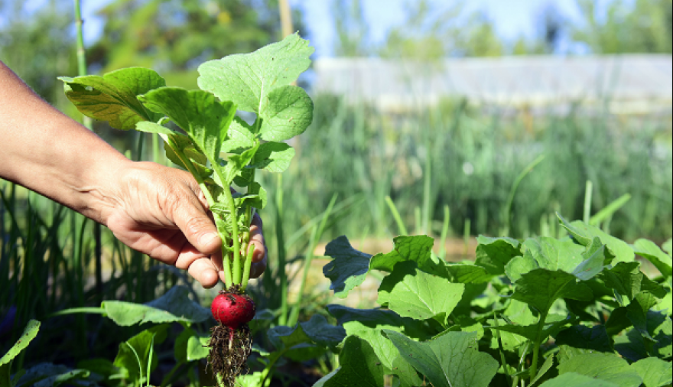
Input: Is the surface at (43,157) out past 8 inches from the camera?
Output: Yes
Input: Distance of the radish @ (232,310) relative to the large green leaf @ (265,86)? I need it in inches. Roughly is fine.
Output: 6 inches
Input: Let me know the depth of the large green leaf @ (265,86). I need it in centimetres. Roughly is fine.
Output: 42 centimetres
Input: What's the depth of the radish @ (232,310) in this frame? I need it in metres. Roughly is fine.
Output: 0.40 metres
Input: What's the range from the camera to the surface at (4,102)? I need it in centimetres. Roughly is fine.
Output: 44 centimetres
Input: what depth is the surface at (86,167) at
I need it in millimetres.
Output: 461 millimetres
